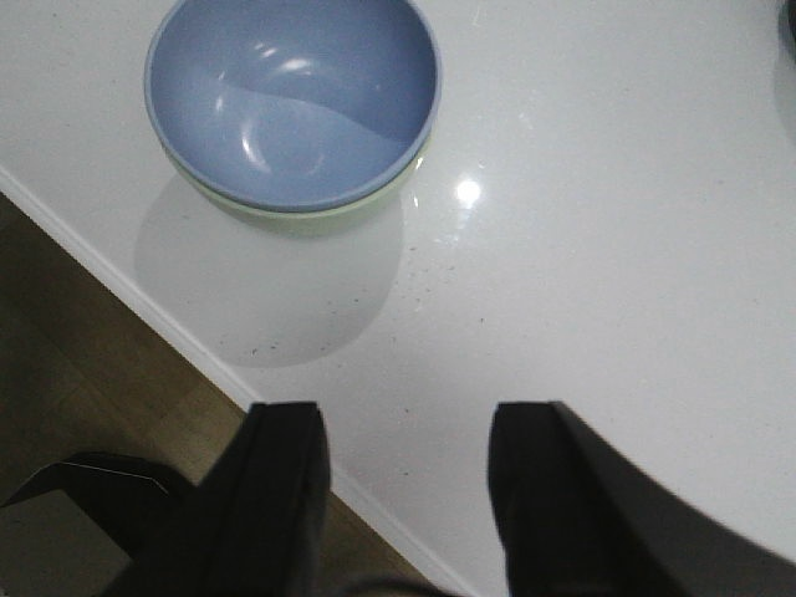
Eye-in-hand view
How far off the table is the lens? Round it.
About 0.29m.

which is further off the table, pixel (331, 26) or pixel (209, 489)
Pixel (209, 489).

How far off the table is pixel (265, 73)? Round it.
About 0.03m.

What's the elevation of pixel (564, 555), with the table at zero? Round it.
About 0.21m.

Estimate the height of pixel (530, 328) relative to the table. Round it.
About 0.00m.

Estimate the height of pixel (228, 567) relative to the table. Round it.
About 0.21m.

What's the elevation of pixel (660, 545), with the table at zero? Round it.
About 0.22m.

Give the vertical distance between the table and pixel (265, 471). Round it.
About 0.20m.

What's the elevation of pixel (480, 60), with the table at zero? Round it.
About 0.00m.

